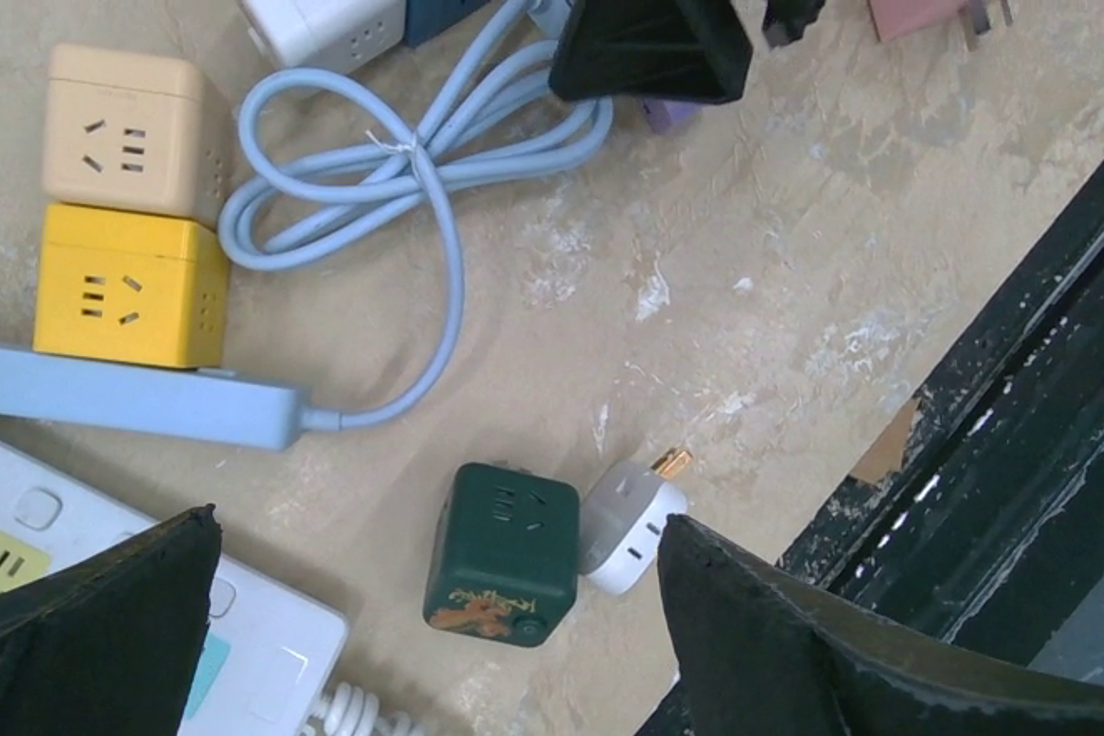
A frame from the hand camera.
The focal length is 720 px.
Let me know whether the green cube socket exceeds 20 mm in width. (Y/N) Y
What depth does the camera see the white plug seen at column 631, row 500 at in millimeters? Number only. 317
Estimate how far from the lens the green cube socket is. (in millimeters) Number only. 289
